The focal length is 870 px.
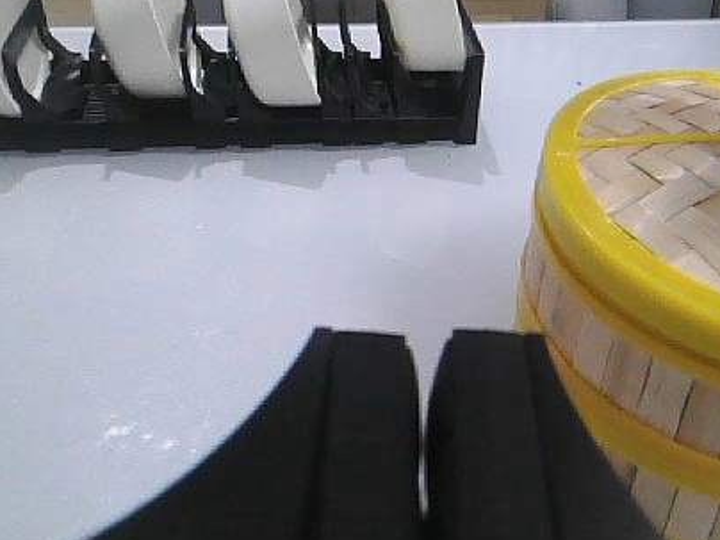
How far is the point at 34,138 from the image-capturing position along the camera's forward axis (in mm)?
651

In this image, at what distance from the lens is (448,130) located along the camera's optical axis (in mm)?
679

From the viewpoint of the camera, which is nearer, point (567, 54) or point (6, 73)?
point (6, 73)

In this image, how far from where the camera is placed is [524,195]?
0.631 metres

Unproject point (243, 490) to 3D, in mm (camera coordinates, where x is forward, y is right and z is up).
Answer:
(80, -10, -19)

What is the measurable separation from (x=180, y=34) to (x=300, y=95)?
4.53 inches

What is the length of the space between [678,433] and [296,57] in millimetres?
388

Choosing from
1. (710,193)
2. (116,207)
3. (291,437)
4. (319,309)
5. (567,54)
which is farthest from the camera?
(567,54)

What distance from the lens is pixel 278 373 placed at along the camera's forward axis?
491 mm

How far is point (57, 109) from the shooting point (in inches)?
25.96

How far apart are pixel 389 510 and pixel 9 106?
2.049ft

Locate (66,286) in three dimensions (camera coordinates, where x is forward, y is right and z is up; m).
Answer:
(0.546, -0.176, -0.009)

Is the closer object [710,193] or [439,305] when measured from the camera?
[710,193]

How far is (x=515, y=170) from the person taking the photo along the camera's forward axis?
2.153 ft

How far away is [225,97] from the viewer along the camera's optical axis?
674 mm

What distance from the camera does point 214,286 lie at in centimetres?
54.8

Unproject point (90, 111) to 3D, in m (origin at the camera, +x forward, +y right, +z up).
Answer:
(0.672, -0.203, 0.120)

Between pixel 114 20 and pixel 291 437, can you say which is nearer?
pixel 291 437

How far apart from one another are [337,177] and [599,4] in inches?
18.66

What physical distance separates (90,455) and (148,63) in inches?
11.88

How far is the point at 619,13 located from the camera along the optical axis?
97.9 centimetres

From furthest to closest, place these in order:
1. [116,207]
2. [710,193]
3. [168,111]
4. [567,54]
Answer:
[567,54] > [168,111] > [116,207] > [710,193]

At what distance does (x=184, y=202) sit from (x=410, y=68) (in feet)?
0.659
